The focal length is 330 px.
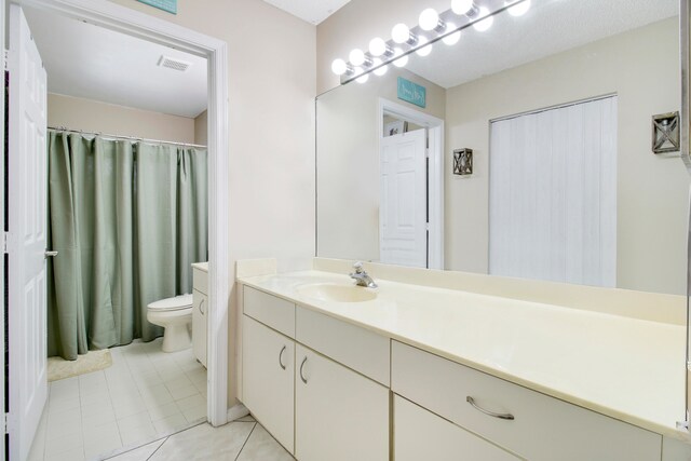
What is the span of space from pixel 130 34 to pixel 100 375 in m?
2.16

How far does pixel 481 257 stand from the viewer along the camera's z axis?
138 cm

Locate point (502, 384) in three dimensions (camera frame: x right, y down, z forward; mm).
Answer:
(331, 326, 703)

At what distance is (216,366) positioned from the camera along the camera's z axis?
1724 mm

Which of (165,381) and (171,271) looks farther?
(171,271)

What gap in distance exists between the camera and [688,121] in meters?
0.51

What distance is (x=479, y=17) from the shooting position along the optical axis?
1.34 meters

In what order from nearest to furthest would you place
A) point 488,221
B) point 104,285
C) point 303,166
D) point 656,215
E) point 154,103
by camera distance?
point 656,215, point 488,221, point 303,166, point 104,285, point 154,103

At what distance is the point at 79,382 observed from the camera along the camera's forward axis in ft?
7.16

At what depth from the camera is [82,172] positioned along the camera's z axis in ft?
8.93

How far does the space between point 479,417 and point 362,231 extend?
127cm

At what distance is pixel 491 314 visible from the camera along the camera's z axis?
1080mm

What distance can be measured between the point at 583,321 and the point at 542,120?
27.6 inches

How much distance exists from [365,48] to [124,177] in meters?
2.31

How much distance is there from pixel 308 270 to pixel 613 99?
1.65 m

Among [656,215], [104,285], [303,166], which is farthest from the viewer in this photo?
[104,285]

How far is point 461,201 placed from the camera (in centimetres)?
146

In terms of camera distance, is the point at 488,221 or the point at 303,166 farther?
the point at 303,166

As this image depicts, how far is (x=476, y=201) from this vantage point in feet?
4.62

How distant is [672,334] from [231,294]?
67.4 inches

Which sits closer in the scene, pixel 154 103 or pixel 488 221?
pixel 488 221

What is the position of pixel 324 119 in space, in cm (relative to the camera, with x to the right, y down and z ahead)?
(-13, -69, 207)

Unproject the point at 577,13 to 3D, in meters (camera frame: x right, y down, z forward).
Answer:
(0.77, -0.72, 1.11)
